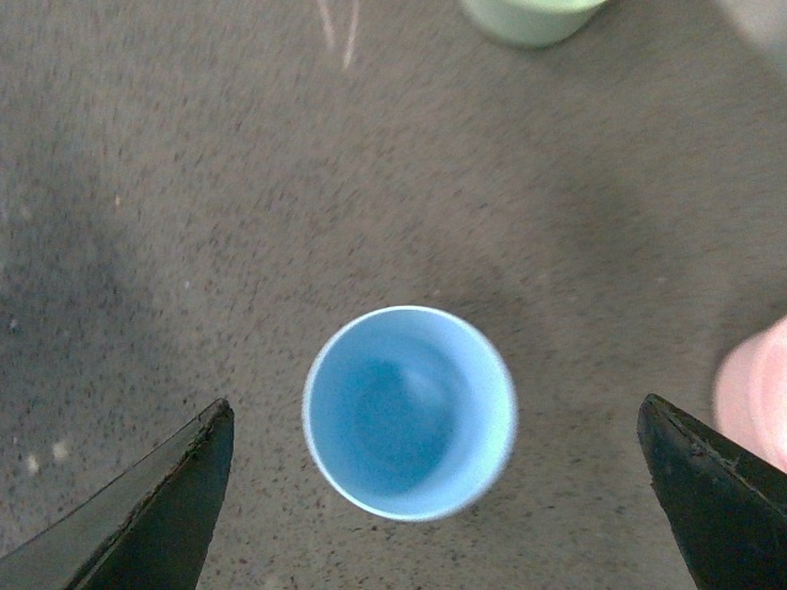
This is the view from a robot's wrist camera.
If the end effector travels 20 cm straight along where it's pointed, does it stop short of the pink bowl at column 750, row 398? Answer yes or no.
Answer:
no
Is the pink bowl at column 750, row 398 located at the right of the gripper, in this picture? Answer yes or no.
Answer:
yes
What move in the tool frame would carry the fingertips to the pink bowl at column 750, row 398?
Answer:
right 19.4 cm / down 11.6 cm / forward 13.6 cm
